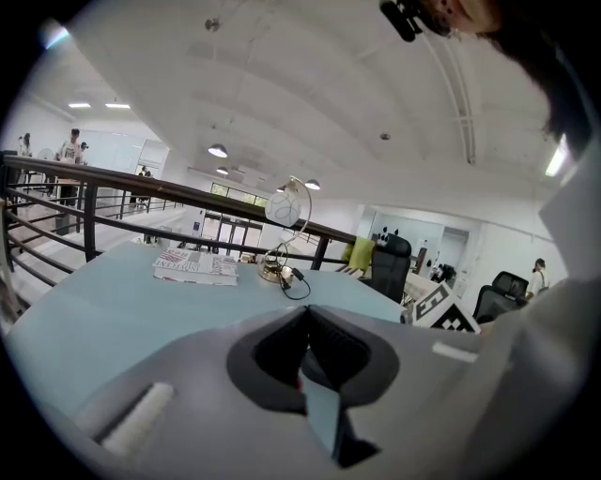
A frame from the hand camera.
The point at 368,309 appears at a camera distance of 1.6 feet.
The camera sees the point at 382,286 at a depth of 3.5 feet.
From the viewpoint of this photo, the point at 192,220 is 16.7 feet away.
From the viewpoint of this photo, the point at 250,168 is 17.2 feet away.
The distance separating the point at 382,286 and the point at 368,309 is roughly 2.4 feet.
In camera coordinates, the point at 180,220 has a depth of 14.4 feet.
For the point at 280,131 versus the point at 355,118, closer to the camera is the point at 355,118.
As the crow flies, the point at 180,220 to the point at 280,131 is 15.6 feet.
